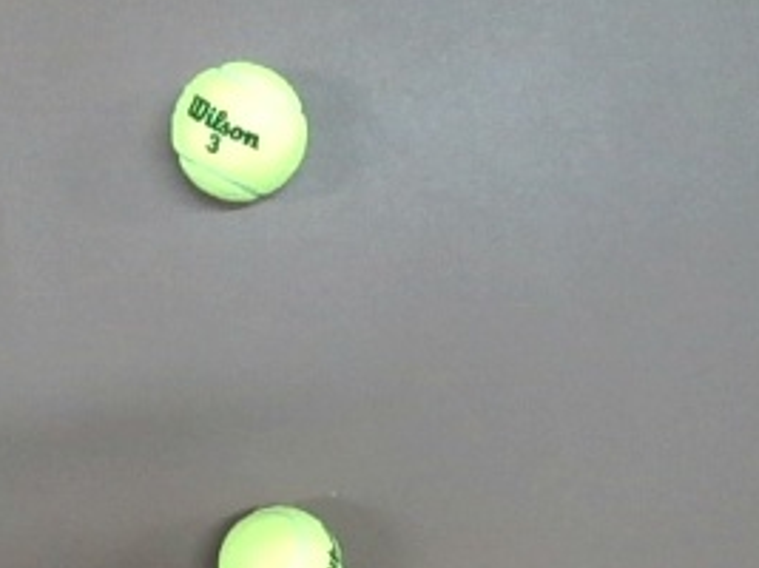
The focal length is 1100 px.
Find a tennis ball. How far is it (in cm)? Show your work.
Pixel: (237, 117)
Edges: (215, 70), (264, 194)
Size in the image = sqrt((264 - 215)**2 + (194 - 70)**2) = 133 px
True size ~ 6.5 cm
Depth = focal length * true size / size in the image = 1100 * 6.5 / 133 = 53.8 cm
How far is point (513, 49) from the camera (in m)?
0.584
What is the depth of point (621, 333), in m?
0.609
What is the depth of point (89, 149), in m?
0.596
